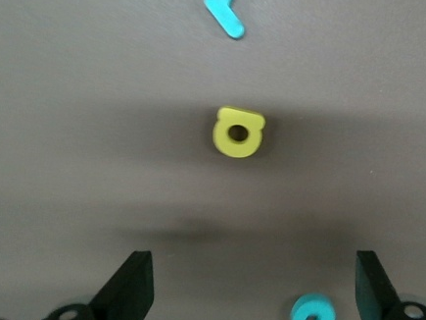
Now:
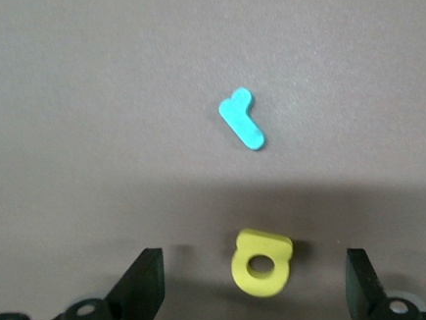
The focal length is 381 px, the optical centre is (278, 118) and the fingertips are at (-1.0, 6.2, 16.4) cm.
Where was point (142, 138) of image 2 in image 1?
[133, 24]
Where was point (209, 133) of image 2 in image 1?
[194, 21]
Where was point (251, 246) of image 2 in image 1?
[230, 118]
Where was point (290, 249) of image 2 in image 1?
[263, 121]
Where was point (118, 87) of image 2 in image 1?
out of view
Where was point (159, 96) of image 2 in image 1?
out of view
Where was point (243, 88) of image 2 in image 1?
out of view
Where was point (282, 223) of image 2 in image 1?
[257, 102]
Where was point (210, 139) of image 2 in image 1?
[195, 27]
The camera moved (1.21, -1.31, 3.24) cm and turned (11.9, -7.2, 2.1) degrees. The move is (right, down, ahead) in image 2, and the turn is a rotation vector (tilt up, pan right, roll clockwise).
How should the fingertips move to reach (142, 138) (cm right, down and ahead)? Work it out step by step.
Same point in image 1: (133, 24)
Lens distortion: small
Corrected for the turn = (133, 24) rotated by (-11.9, 7.2, -2.1) degrees = (187, 111)
Disparity in x = 187 - 142 = 45 px
Pixels from centre = 187 - 278 = -91 px
Depth = (focal length × move right - pixels from centre × move ahead) / disparity = (381 × 1.21 - (-91) × 3.24) / 45 = (461.01 - (-294.84)) / 45 = 755.85 / 45 = 16.8 cm
Right of the camera = (x - centre x) × depth / focal length = (142 - 278) × 16.8 / 381 = -6.0 cm
Down from the camera = (y - centre y) × depth / focal length = (138 - 118) × 16.8 / 381 = 0.9 cm
From the fingertips = (right, down, depth) - fingertips = (-6.0, 0.9, 16.8) - (-1.0, 6.2, 16.4) = (-5.0, -5.3, 0.4) cm
Between the fingers? no
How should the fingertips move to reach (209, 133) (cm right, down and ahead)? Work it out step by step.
Same point in image 1: (194, 21)
Lens distortion: small
Corrected for the turn = (194, 21) rotated by (-11.9, 7.2, -2.1) degrees = (243, 105)
Disparity in x = 243 - 209 = 34 px
Pixels from centre = 243 - 278 = -35 px
Depth = (focal length × move right - pixels from centre × move ahead) / disparity = (381 × 1.21 - (-35) × 3.24) / 34 = (461.01 - (-113.4)) / 34 = 574.41 / 34 = 16.9 cm
Right of the camera = (x - centre x) × depth / focal length = (209 - 278) × 16.9 / 381 = -3.1 cm
Down from the camera = (y - centre y) × depth / focal length = (133 - 118) × 16.9 / 381 = 0.7 cm
From the fingertips = (right, down, depth) - fingertips = (-3.1, 0.7, 16.9) - (-1.0, 6.2, 16.4) = (-2.1, -5.5, 0.5) cm
Between the fingers? no
